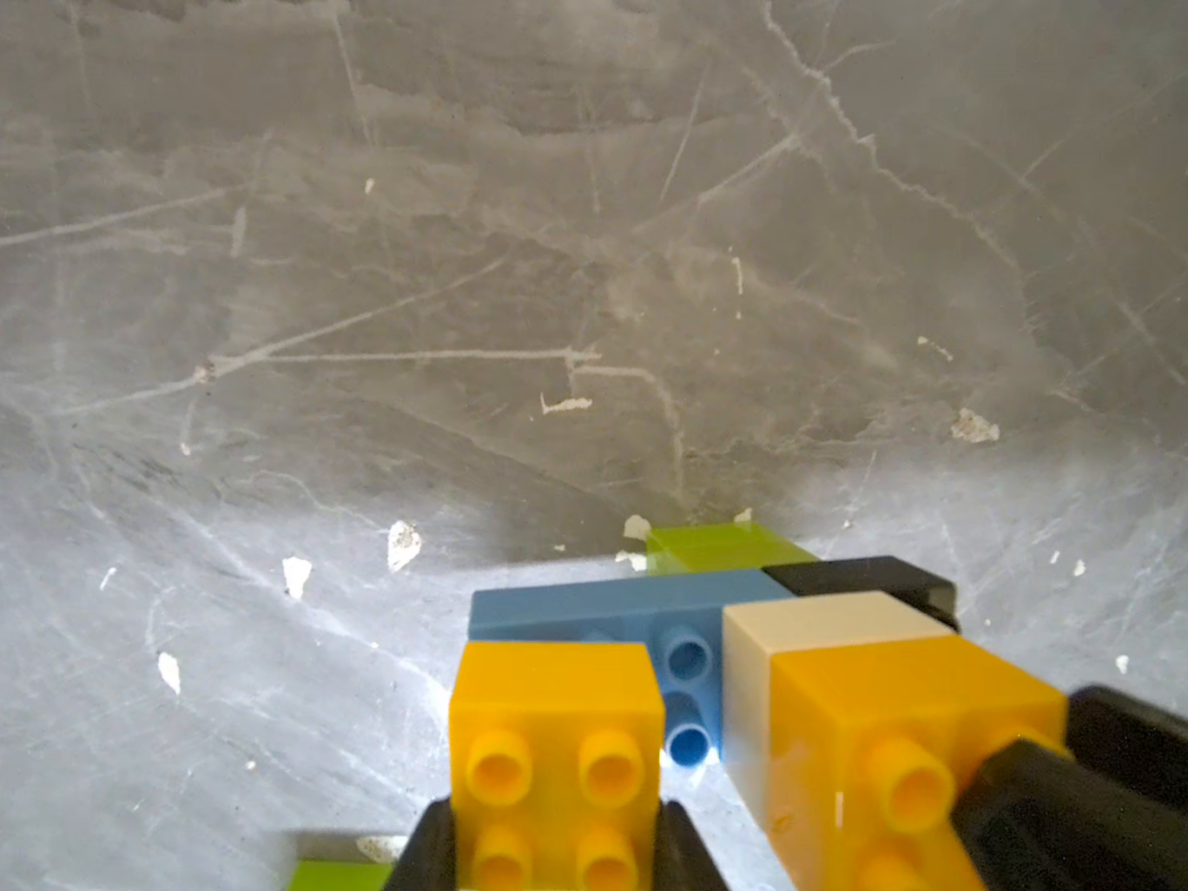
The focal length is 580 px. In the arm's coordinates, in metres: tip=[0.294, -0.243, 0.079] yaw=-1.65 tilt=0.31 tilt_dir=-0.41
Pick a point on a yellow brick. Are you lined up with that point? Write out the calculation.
Yellow brick: at (558, 710)
Spot straight below the gripper: (544, 835)
Error right in the image ≈ 0.001 m
Error up in the image ≈ 0.025 m
Image right, in the arm's axes = (cos(yaw), sin(yaw)) = (cos(-1.65), sin(-1.65)) = (-0.079, -0.997)
Image up, in the arm's axes = (-sin(yaw), cos(yaw)) = (0.997, -0.079)
Move = error right × image right + error up × image up = 0.001 × (-0.079, -0.997) + 0.025 × (0.997, -0.079) = (0.025, -0.003) m
Goal = tip + move = (0.294, -0.243) + (0.025, -0.003) = (0.319, -0.246) m
Distance to move = √(0.025² + (-0.003)²) = 0.025 m
Lined up (within 0.02 m)? 0.025 ≥ 0.02, so no
